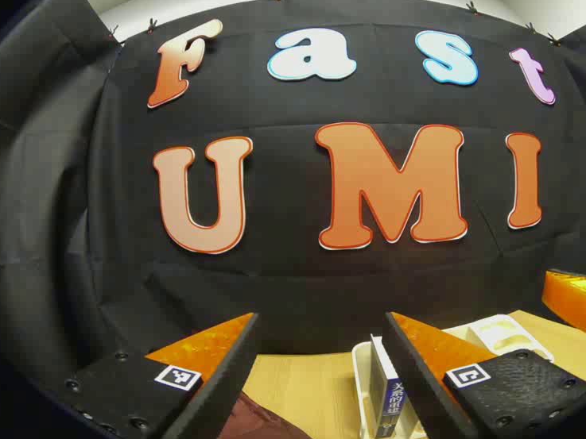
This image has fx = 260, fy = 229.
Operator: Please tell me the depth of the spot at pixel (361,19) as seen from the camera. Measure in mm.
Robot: 524
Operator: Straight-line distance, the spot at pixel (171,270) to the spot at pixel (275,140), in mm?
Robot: 506
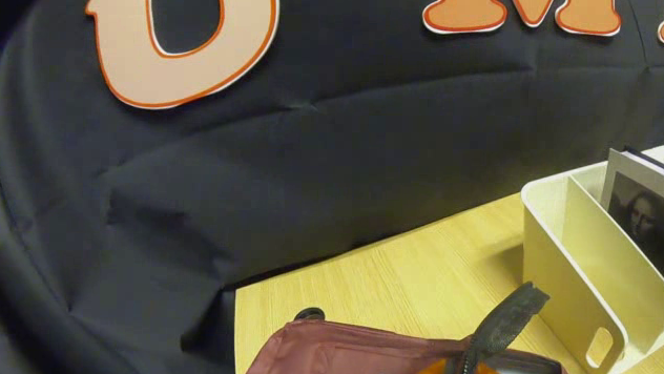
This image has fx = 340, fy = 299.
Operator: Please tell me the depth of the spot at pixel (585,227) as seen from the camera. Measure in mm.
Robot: 351
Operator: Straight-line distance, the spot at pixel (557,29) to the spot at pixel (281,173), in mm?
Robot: 493
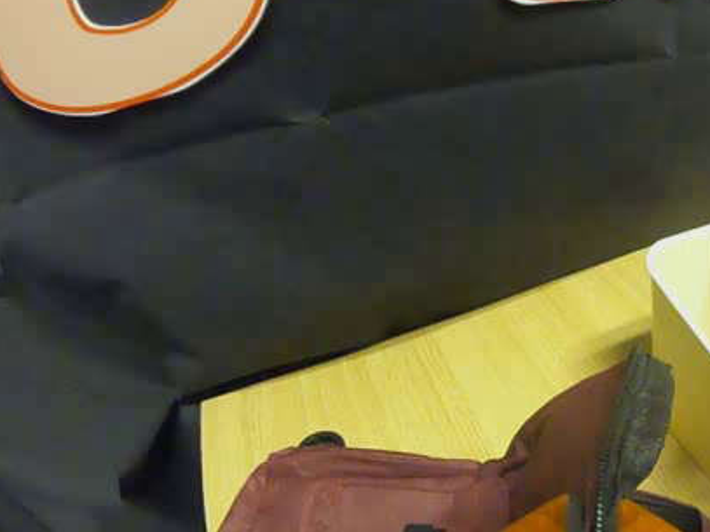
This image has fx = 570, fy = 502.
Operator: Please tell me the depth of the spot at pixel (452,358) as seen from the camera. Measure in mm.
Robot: 630
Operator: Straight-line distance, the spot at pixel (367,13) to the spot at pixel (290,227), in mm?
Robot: 232
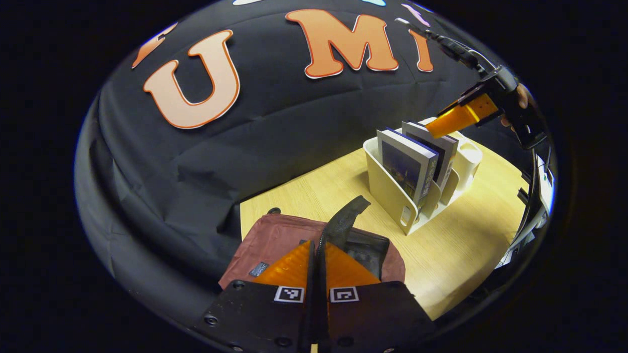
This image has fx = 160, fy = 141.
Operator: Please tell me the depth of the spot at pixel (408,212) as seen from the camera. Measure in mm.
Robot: 317
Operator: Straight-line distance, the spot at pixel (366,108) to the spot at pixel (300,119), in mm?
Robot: 251
